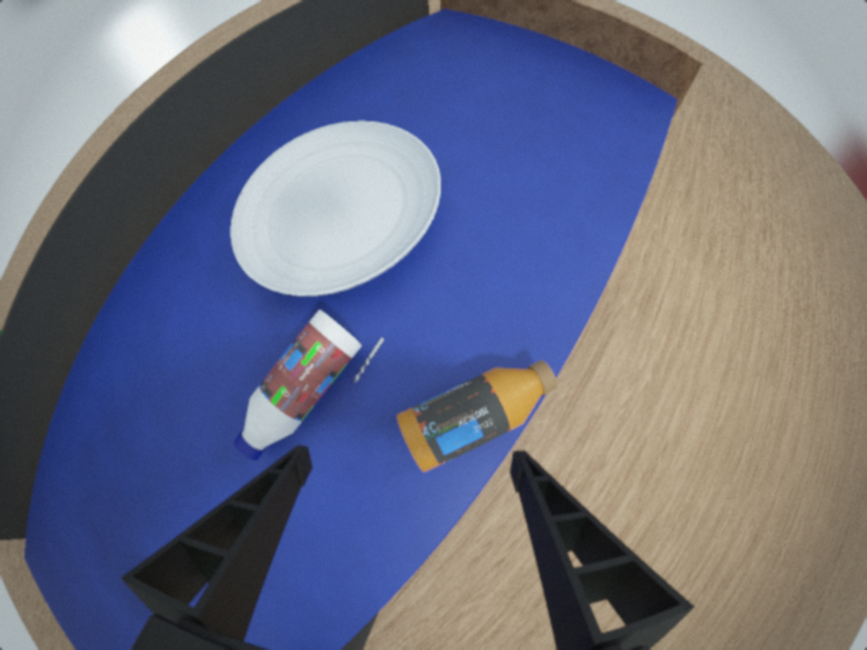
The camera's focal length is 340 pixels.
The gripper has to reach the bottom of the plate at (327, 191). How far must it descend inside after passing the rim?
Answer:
3.0 cm.
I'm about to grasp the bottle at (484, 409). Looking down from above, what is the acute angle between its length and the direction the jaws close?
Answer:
26 degrees.
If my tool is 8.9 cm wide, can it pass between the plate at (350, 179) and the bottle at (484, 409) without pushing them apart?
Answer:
Yes.
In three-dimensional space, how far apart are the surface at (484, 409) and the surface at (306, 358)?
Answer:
15.6 cm.
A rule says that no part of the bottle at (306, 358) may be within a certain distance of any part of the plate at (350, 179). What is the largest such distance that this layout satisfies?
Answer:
1.7 cm.
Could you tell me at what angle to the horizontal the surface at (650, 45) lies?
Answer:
90 degrees.
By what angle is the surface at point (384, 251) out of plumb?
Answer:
68 degrees.
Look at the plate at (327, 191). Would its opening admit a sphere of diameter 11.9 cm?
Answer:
Yes.
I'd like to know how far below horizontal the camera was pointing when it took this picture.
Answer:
72 degrees.
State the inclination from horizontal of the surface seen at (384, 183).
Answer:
0 degrees.
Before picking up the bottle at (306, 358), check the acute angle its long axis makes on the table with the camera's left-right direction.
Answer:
53 degrees.
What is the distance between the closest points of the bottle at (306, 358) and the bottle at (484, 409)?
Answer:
6.8 cm.
